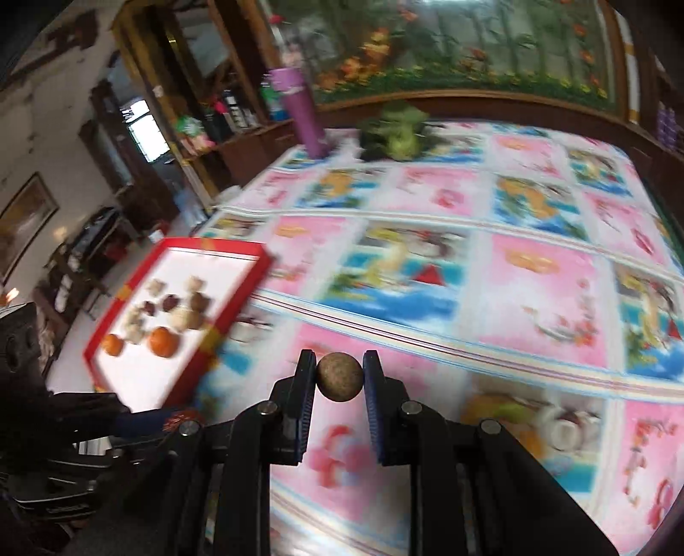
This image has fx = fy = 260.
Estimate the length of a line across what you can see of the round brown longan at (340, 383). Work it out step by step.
Physical size ~ 2.3 cm
Opposite edges: (340, 352), (340, 402)
Size in pixels = 402 - 352 = 50 px
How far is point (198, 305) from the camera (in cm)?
26.4
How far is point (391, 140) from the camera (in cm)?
35.9
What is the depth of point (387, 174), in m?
0.370
